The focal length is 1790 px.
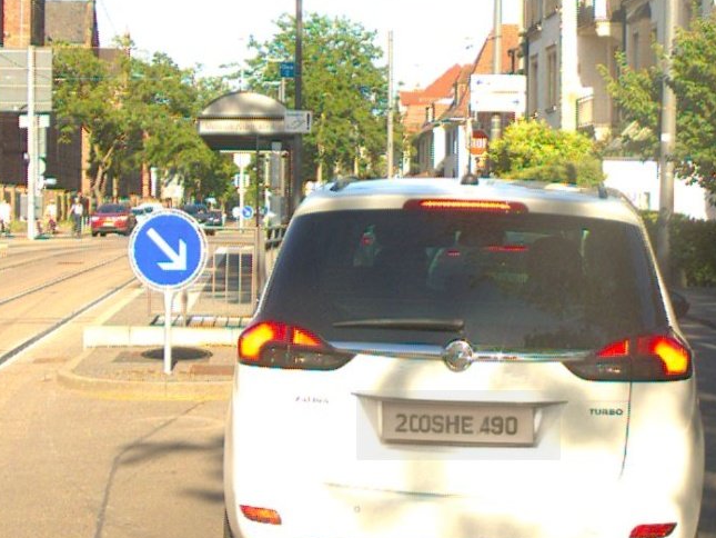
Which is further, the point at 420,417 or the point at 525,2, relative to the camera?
the point at 525,2

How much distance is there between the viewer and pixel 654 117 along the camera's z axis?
3491cm

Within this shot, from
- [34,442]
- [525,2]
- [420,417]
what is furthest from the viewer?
[525,2]

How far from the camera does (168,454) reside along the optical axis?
36.8 ft

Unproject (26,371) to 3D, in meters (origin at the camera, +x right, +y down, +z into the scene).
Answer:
(-3.04, 0.89, 16.48)

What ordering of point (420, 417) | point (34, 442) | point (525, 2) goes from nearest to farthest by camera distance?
point (420, 417)
point (34, 442)
point (525, 2)

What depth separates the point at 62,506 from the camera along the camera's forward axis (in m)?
9.24

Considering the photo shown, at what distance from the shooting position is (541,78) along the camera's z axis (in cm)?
7156

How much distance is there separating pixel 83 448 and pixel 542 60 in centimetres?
6116

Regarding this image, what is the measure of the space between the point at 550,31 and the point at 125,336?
53565 millimetres

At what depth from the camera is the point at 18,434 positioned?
40.2 ft

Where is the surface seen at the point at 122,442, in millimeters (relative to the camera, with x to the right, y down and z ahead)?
(-1520, 1065, 11649)

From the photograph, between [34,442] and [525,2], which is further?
[525,2]

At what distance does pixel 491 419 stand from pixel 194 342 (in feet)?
38.3

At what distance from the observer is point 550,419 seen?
244 inches

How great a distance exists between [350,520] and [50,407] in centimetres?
770

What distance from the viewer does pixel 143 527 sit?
875 centimetres

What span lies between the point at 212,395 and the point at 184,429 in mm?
2356

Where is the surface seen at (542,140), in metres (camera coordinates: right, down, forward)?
(6.15, -4.07, 59.48)

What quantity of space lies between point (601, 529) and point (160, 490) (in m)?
4.07

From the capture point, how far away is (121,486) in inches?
388

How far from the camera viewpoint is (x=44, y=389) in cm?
1500
